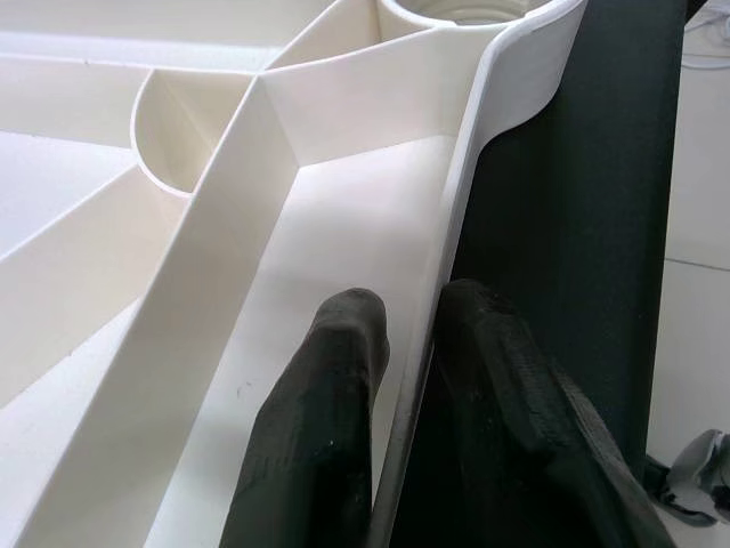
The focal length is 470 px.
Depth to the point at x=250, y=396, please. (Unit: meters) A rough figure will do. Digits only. 0.13
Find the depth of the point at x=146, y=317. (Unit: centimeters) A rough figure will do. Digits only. 11
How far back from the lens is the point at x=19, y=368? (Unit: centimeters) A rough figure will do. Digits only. 14
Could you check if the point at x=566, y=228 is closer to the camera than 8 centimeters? no
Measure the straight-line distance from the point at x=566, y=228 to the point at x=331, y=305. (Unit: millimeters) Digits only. 89
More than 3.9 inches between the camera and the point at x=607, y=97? yes
